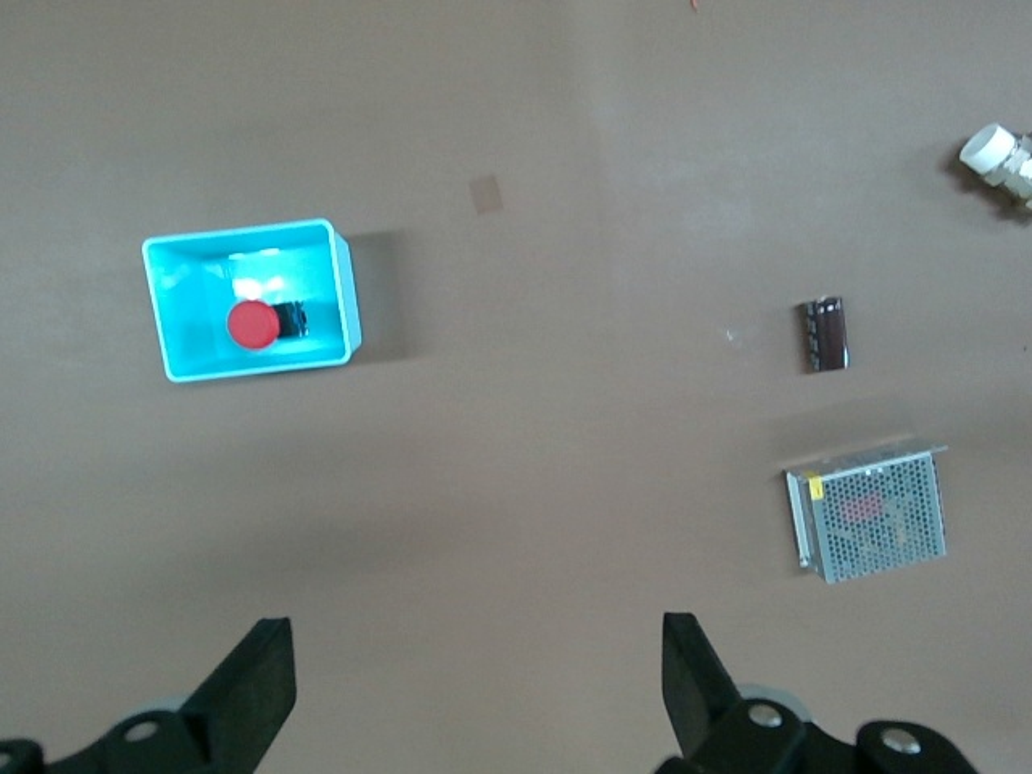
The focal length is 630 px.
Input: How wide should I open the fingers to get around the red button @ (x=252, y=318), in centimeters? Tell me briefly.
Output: The red button @ (x=252, y=318) measures 3.8 centimeters across.
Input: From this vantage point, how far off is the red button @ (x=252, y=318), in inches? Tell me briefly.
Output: From the viewpoint of this photo, the red button @ (x=252, y=318) is 18.2 inches away.
